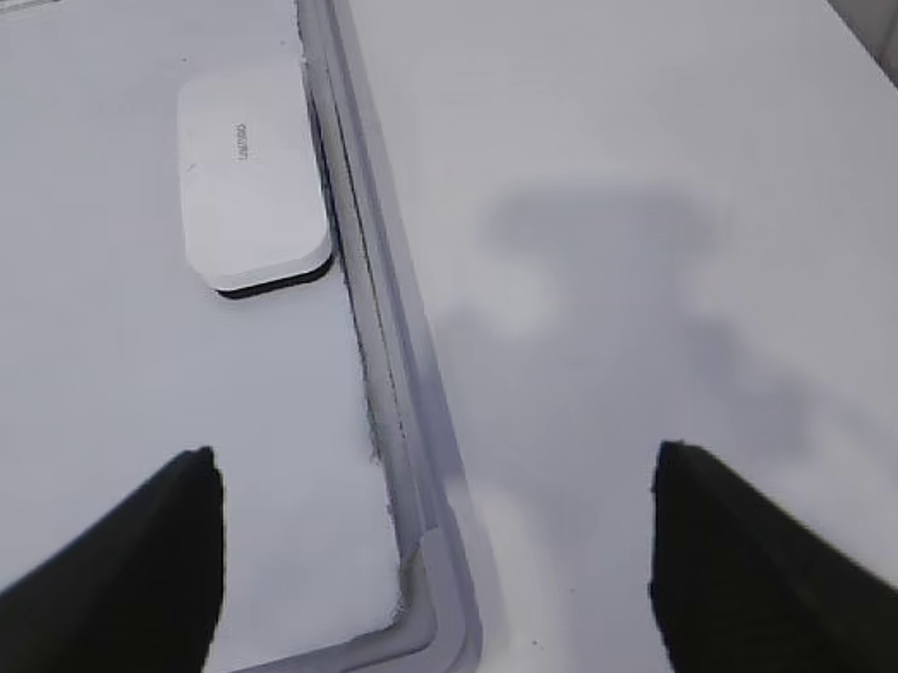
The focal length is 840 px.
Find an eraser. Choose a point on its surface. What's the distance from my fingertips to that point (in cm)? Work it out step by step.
Where the fingertips would meet: pixel (433, 500), depth ~ 12.1 cm
Eraser: pixel (244, 175), depth ~ 37.9 cm
Ahead = object depth - fingertip depth = 37.9 - 12.1 = 25.8 cm
Right of the fingertips ~ -8.7 cm
Down from the fingertips ~ -9.2 cm
Distance = sqrt(ahead**2 + right**2 + down**2) = sqrt(25.8**2 + (-8.7)**2 + (-9.2)**2) = 28.7 cm
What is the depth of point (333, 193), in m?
0.395
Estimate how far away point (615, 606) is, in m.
0.287
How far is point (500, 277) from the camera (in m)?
0.366
